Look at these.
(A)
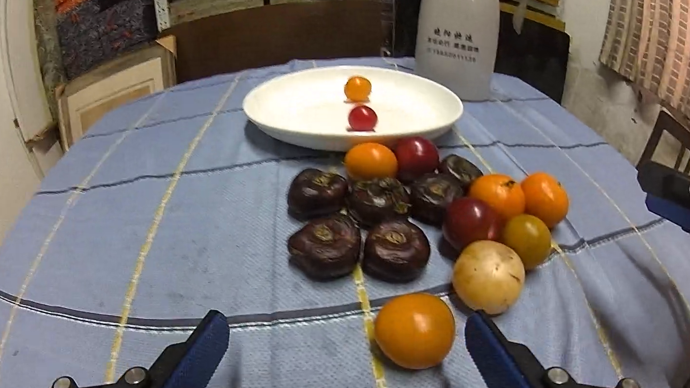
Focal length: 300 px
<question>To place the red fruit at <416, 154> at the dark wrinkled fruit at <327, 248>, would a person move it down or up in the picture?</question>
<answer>down</answer>
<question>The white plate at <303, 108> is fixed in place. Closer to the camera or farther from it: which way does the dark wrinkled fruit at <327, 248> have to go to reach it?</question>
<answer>farther</answer>
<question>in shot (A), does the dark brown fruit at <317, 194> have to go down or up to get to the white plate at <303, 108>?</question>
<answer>up</answer>
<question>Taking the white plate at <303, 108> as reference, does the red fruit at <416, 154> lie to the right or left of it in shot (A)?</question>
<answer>right</answer>
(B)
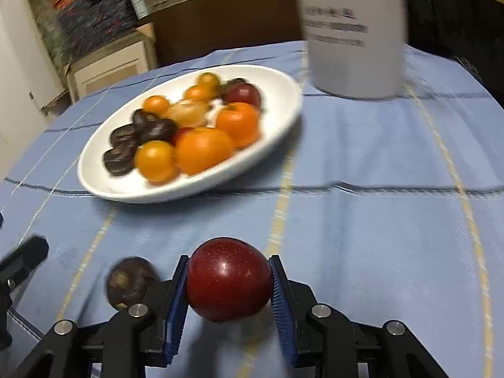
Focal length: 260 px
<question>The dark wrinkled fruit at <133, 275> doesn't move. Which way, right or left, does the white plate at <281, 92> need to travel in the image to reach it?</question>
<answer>left</answer>
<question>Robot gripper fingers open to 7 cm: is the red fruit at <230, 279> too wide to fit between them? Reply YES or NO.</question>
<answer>NO</answer>
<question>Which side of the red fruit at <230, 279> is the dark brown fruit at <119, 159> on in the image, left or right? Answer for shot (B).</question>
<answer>left</answer>
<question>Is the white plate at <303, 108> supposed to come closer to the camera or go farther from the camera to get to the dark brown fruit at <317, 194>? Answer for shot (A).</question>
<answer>closer</answer>
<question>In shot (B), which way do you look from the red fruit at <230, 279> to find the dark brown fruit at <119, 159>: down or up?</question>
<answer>up</answer>
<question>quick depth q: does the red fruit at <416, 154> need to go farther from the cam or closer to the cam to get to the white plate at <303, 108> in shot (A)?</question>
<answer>farther</answer>
